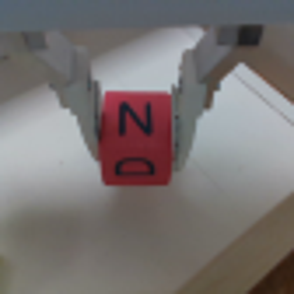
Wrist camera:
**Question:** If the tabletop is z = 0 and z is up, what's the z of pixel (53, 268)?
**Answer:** 0.0 centimetres

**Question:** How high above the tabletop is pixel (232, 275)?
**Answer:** 7.0 centimetres

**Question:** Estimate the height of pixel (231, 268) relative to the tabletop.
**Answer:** 7.0 centimetres

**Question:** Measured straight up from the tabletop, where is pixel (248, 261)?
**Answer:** 7.0 centimetres

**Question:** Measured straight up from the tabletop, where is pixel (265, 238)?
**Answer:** 7.0 centimetres

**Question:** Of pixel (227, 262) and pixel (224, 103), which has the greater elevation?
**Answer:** pixel (227, 262)

